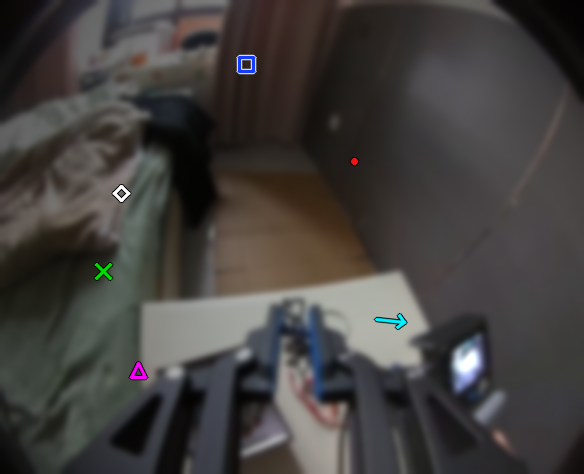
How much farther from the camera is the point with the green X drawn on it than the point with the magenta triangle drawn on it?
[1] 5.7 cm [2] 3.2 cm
[1] 5.7 cm

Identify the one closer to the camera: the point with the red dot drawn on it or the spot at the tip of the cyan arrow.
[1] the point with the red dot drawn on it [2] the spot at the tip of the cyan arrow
[2] the spot at the tip of the cyan arrow

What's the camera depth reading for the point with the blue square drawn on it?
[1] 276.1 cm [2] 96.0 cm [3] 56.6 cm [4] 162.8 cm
[2] 96.0 cm

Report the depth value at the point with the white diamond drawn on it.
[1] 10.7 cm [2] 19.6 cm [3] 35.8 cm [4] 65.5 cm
[3] 35.8 cm

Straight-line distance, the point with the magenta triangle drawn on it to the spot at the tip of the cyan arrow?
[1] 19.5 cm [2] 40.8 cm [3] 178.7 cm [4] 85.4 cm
[2] 40.8 cm

